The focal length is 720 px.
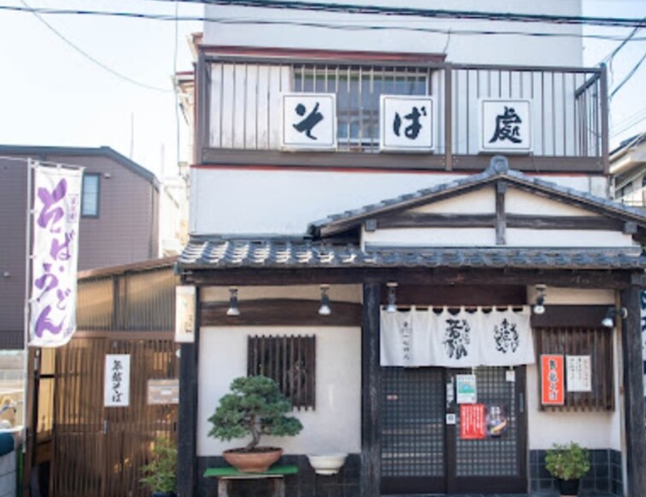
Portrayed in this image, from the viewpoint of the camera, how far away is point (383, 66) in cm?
1150

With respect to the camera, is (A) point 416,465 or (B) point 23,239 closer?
(A) point 416,465

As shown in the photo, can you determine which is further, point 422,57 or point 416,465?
point 422,57

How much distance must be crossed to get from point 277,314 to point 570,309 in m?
4.36

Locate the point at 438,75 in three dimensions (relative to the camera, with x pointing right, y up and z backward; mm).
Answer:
(2008, 2997, -12545)

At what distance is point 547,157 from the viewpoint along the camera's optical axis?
38.5 ft

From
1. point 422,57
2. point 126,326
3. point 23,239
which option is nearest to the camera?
point 126,326

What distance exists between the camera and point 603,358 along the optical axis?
10.9 m

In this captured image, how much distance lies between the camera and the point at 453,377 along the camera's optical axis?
35.7ft

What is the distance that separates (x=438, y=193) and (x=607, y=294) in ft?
10.4

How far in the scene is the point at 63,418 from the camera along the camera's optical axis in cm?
1081

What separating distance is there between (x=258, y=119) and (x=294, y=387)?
436 centimetres

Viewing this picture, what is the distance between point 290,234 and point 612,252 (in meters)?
4.68

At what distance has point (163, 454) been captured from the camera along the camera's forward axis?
10.3 meters

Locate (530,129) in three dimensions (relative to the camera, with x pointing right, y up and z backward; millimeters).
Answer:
(3347, 1921, -11664)

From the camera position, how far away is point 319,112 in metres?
11.2

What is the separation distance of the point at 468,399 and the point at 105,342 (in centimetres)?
554

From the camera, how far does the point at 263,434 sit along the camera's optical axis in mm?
9878

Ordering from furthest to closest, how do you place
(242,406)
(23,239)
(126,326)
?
1. (23,239)
2. (126,326)
3. (242,406)

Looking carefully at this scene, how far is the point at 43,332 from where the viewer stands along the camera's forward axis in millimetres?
10237

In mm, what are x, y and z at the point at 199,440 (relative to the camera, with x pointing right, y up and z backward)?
(-1762, -2734, -10345)

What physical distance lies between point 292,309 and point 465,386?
9.39 feet
